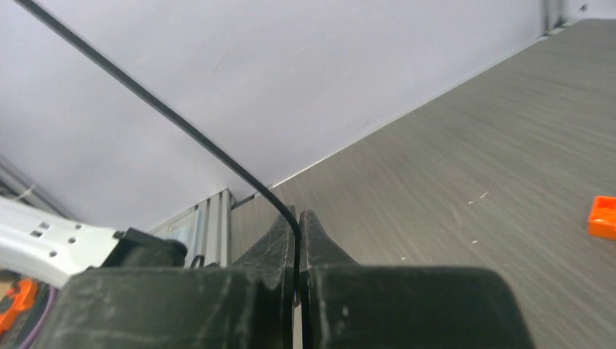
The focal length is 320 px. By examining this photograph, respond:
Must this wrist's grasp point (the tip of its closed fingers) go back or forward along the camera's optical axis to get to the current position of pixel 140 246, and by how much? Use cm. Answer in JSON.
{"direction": "forward", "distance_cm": 17.3}

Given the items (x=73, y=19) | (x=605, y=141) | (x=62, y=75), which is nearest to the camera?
(x=605, y=141)

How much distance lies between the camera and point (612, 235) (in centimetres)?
26.0

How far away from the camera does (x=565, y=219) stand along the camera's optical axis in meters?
0.292

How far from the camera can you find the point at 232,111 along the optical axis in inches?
22.95

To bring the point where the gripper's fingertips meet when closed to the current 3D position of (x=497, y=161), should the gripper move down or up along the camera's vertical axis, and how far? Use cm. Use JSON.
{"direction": "up", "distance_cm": 3.8}

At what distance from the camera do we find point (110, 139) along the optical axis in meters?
0.562

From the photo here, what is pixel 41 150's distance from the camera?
0.545 metres

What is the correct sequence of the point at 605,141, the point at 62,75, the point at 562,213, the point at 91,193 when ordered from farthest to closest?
the point at 91,193 > the point at 62,75 > the point at 605,141 > the point at 562,213

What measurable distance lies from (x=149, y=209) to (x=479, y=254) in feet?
1.967

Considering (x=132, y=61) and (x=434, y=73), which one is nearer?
(x=132, y=61)

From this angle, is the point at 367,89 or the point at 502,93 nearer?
the point at 502,93

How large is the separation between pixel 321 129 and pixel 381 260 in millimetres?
349

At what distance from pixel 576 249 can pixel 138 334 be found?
0.349m

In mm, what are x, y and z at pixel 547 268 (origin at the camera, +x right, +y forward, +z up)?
(209, 267, -78)

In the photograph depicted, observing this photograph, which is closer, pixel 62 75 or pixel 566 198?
pixel 566 198

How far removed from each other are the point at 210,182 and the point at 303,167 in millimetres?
195

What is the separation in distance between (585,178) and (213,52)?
20.85 inches

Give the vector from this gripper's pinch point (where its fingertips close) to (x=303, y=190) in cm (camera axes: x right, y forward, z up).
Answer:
(0.1, 37.6, -0.3)

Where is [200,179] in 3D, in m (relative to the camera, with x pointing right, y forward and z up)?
(-0.210, 0.638, -0.002)

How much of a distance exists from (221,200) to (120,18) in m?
0.349

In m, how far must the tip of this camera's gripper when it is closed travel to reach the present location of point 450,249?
0.238

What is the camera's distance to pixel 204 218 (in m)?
0.606

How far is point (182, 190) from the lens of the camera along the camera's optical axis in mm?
642

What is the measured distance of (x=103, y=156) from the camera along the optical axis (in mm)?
574

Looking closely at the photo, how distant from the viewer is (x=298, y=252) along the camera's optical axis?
9.3 cm

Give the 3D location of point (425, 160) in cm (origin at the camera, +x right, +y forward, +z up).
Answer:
(17.3, 44.7, 2.6)
